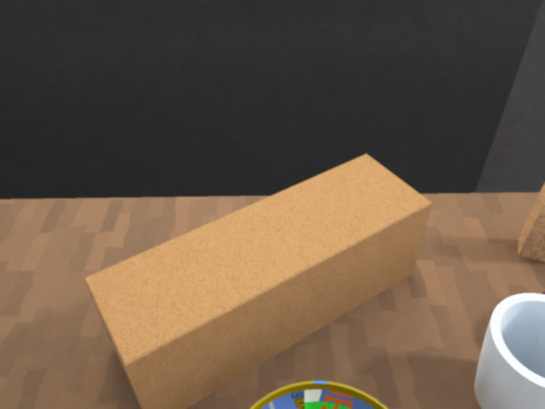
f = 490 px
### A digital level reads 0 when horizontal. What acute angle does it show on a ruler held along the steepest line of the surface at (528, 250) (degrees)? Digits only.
90

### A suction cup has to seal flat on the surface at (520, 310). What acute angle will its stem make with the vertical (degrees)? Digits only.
86

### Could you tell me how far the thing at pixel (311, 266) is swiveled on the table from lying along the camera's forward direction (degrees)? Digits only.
58

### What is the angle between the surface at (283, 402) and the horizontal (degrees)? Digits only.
77

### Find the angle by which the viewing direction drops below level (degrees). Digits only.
43

